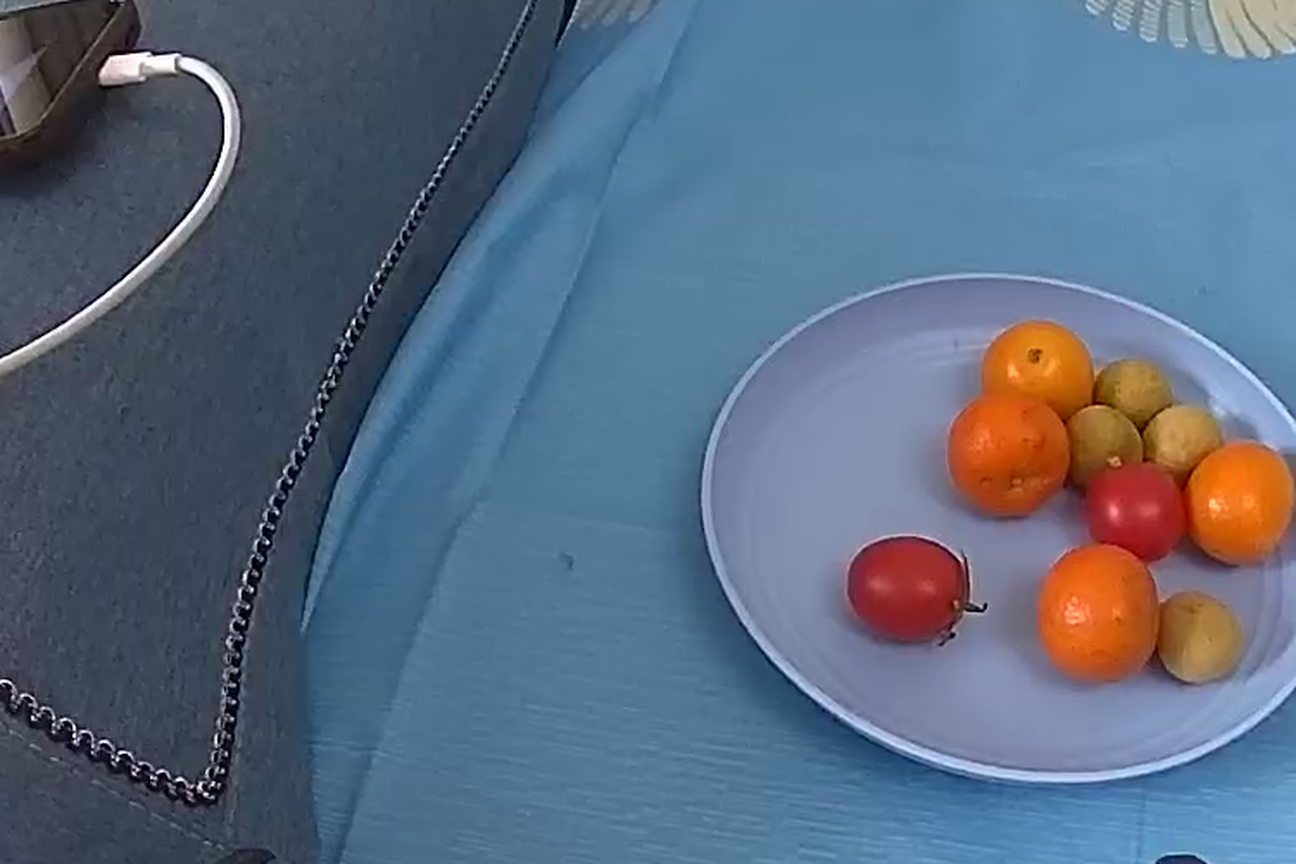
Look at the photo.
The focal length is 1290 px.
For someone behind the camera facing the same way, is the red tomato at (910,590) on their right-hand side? Yes
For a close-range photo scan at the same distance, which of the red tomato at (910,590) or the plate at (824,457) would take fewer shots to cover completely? The red tomato
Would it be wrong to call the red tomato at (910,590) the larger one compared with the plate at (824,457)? Yes
